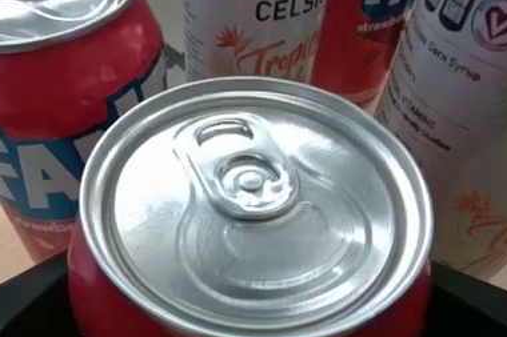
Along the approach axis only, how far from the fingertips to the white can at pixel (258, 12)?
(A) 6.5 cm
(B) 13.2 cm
(A) 6.5 cm

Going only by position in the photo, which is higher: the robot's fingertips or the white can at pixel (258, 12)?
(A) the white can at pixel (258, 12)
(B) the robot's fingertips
(A) the white can at pixel (258, 12)

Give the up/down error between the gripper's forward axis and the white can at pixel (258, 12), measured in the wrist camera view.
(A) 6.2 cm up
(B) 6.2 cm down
(A) 6.2 cm up

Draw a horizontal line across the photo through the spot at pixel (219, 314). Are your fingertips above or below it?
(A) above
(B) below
(A) above

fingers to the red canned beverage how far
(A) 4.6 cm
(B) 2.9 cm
(A) 4.6 cm

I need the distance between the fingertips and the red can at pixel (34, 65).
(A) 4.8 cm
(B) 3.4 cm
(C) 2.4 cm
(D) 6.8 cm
(D) 6.8 cm

